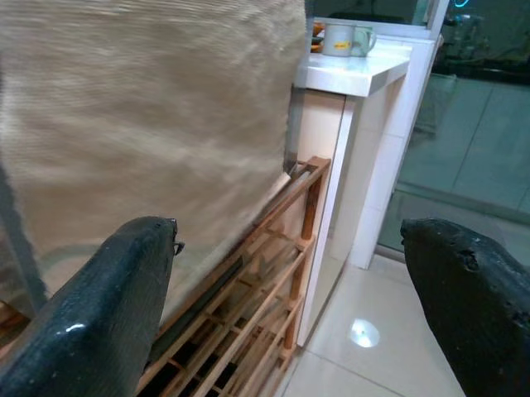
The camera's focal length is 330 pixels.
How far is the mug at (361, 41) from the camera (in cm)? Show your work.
True size ≈ 5.7 cm
Edges: (353, 40), (374, 43)
Size in pixels = √((374 - 353)² + (43 - 40)²) = 21 px
Distance from the camera = focal length · true size / size in pixels = 330 · 5.7 / 21 = 89.6 cm
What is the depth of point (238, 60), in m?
0.292
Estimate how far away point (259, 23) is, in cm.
30.6
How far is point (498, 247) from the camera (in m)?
0.072
